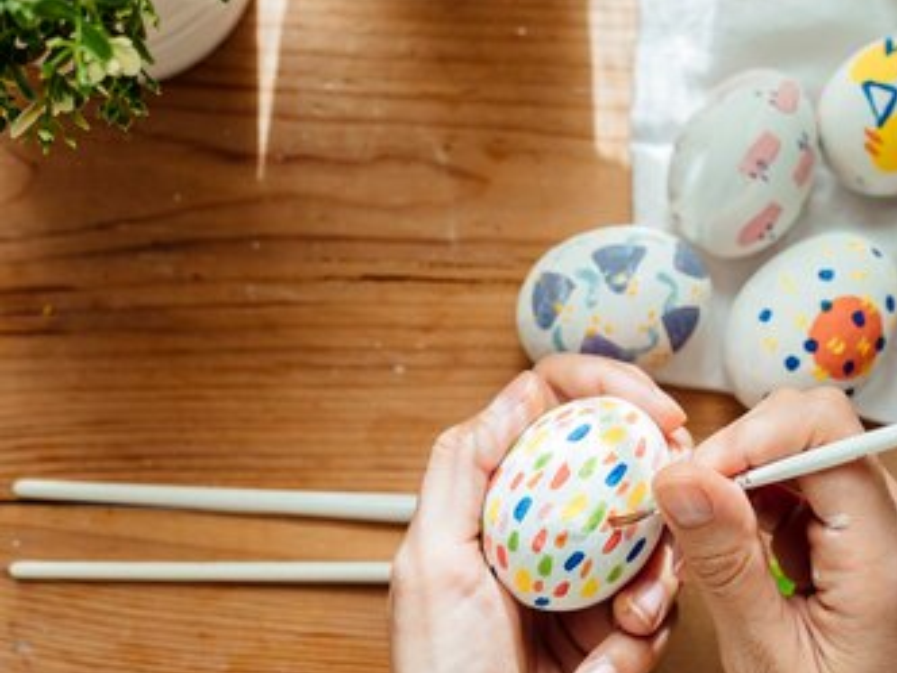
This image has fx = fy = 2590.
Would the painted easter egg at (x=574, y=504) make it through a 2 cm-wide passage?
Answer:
no
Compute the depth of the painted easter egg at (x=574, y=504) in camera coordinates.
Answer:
Its depth is about 68.4 cm.
